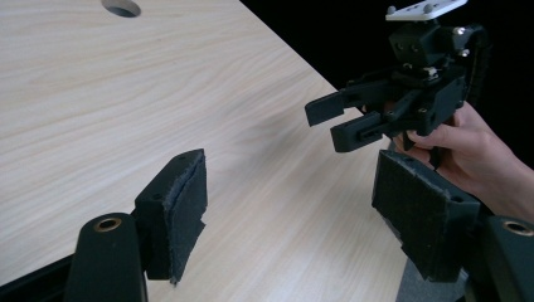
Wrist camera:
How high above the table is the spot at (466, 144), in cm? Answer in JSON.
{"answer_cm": 16}
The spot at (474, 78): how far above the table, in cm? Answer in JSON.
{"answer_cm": 19}
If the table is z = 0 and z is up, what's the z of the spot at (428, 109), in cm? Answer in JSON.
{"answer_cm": 17}
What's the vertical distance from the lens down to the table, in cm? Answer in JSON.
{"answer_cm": 24}
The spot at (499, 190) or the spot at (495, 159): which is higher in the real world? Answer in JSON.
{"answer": "spot at (495, 159)"}
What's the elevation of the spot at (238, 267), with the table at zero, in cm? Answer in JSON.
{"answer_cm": 0}
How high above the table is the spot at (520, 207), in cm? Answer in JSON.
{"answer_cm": 14}
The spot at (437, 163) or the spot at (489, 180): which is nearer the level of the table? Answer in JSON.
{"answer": "spot at (437, 163)"}
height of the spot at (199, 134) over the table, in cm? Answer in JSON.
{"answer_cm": 0}
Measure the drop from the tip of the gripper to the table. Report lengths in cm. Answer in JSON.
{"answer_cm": 16}
